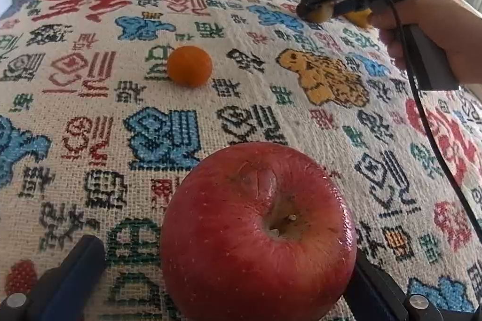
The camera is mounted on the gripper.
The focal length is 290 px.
[request] Distance from camera: which is greater, the big red apple or the small orange?
[reply] The small orange
[request] is the small orange thinner than 6 centimeters across
[reply] Yep
